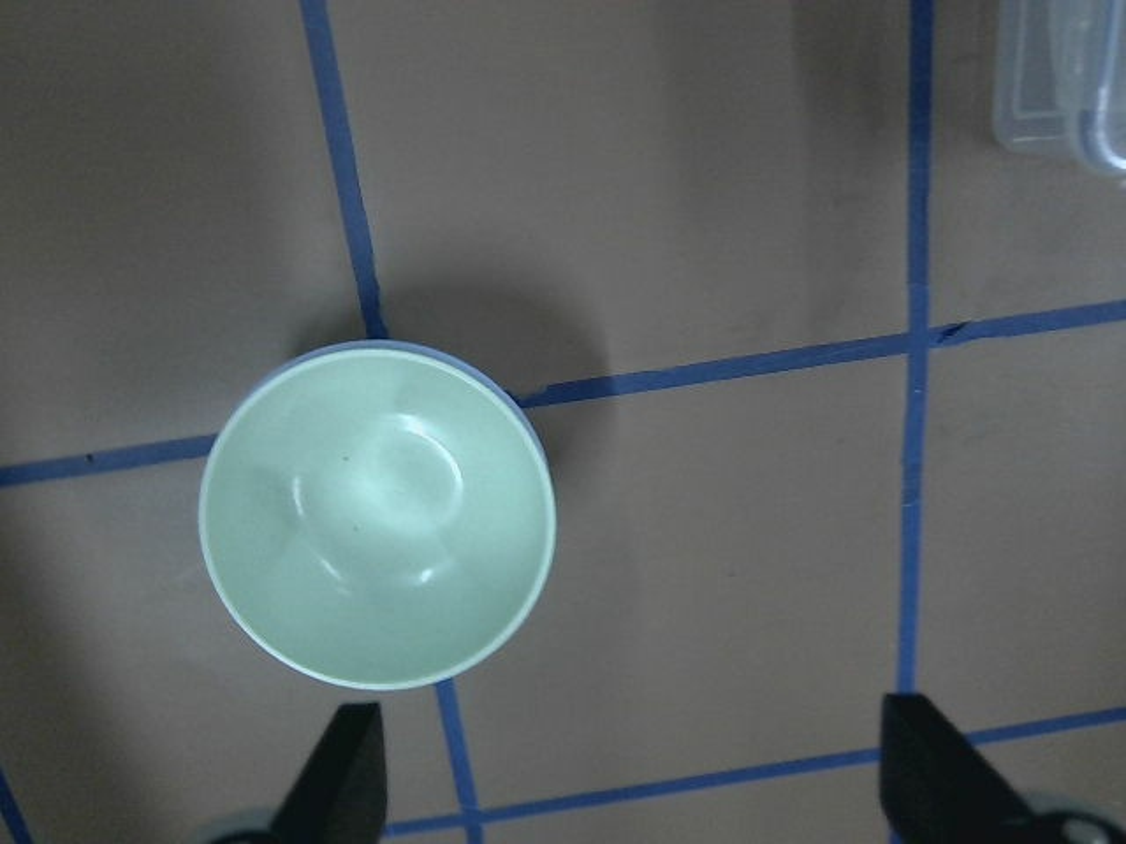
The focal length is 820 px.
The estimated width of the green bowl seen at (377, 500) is 13.5 centimetres.
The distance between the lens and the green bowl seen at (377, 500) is 37.2 centimetres.
